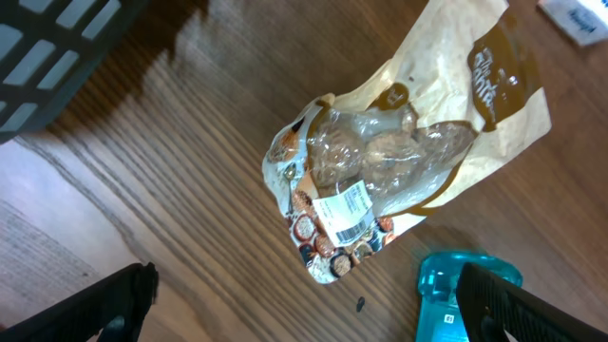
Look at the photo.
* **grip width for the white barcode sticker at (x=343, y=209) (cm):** 3.6
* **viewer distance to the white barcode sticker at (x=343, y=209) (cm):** 21.5
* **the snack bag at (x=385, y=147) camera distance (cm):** 20.8
